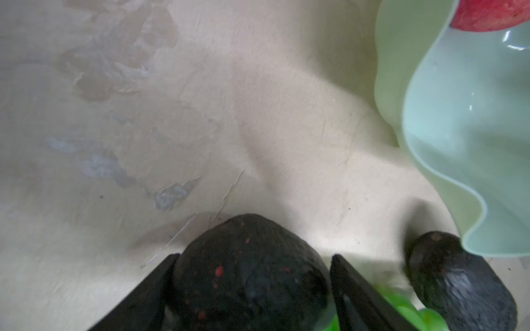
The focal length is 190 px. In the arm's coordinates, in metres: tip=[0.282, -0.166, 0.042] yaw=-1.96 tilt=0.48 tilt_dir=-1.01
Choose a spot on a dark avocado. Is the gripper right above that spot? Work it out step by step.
Dark avocado: at (249, 272)
Where the gripper would land: (253, 267)
Error right in the image ≈ -0.007 m
Error up in the image ≈ 0.012 m (measured parallel to the ground, though from here the point appears below the landing spot)
Image right, in the arm's axes = (cos(yaw), sin(yaw)) = (cos(-1.96), sin(-1.96)) = (-0.379, -0.925)
Image up, in the arm's axes = (-sin(yaw), cos(yaw)) = (0.925, -0.379)
Move = error right * image right + error up * image up = -0.007 * (-0.379, -0.925) + 0.012 * (0.925, -0.379) = (0.014, 0.002) m
New position = tip + move = (0.282, -0.166) + (0.014, 0.002) = (0.296, -0.164) m
Distance to move = sqrt(0.014^2 + 0.002^2) = 0.014 m
Lined up (within 0.02 m)? 0.014 < 0.02, so yes
